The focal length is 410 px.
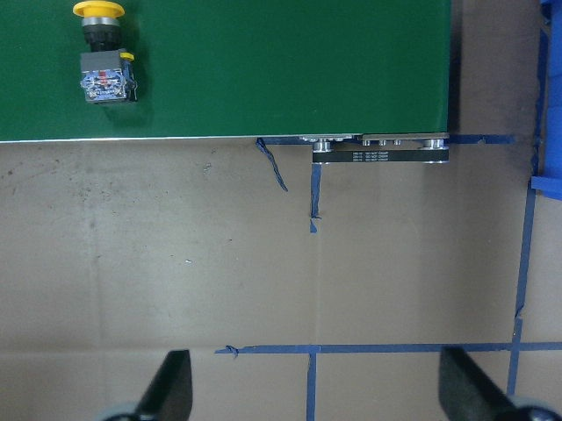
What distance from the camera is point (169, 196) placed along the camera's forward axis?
44.5cm

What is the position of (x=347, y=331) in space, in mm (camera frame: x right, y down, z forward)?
(74, 139, 470)

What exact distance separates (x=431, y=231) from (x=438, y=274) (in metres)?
0.05

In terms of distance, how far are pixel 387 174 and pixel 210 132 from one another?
0.20 metres

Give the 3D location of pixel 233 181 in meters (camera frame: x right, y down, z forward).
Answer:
(-0.054, -0.032, 0.443)

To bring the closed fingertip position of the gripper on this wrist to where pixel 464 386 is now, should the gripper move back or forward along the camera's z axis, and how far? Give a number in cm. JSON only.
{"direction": "back", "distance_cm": 3.6}

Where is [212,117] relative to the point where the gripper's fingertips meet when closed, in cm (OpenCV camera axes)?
(-7.5, -14.0, 20.4)

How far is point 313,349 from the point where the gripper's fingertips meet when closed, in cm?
33.0

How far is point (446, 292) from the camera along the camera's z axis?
465 mm

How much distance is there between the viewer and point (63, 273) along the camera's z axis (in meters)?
0.46

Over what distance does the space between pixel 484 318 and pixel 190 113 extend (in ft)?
1.29

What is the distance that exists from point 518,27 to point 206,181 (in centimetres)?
36.5

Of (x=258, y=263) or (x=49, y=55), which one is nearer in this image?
(x=49, y=55)

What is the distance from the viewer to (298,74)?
14.21 inches

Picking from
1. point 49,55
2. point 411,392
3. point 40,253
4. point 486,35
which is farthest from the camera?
point 411,392

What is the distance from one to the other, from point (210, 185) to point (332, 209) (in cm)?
13.6

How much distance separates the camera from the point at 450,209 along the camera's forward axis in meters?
0.45

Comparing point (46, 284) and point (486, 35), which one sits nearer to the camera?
point (486, 35)

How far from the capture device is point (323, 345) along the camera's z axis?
1.549 ft

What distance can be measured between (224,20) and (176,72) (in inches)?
2.42

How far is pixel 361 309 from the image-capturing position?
18.37 inches

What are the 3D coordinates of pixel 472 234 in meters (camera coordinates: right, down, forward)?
(0.212, 0.027, 0.455)

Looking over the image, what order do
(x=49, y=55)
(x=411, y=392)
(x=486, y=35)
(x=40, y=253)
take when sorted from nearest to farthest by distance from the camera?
1. (x=49, y=55)
2. (x=486, y=35)
3. (x=40, y=253)
4. (x=411, y=392)

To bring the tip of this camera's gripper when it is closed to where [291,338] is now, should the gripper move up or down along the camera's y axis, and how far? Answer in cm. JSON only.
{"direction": "down", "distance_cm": 9.0}

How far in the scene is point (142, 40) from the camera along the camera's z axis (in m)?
0.36

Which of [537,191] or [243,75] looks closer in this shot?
[243,75]

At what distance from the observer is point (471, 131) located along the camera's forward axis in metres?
0.44
